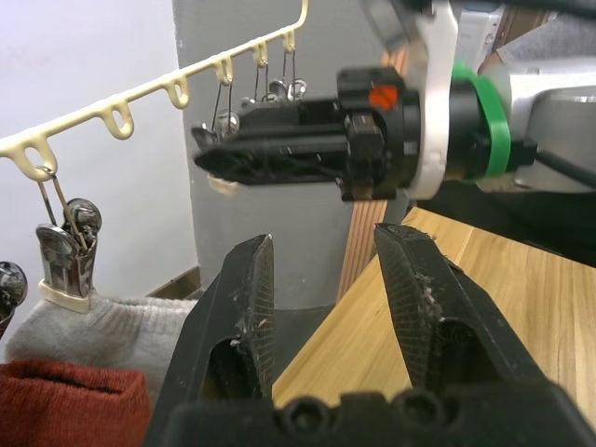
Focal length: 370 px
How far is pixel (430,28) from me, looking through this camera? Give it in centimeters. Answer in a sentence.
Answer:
It's 14.4 centimeters away.
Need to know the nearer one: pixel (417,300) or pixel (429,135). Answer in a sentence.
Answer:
I'd say pixel (417,300).
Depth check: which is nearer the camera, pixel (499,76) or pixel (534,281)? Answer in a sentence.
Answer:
It's pixel (499,76).
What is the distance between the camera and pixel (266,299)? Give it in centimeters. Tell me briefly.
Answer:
Maybe 8.4 centimeters.
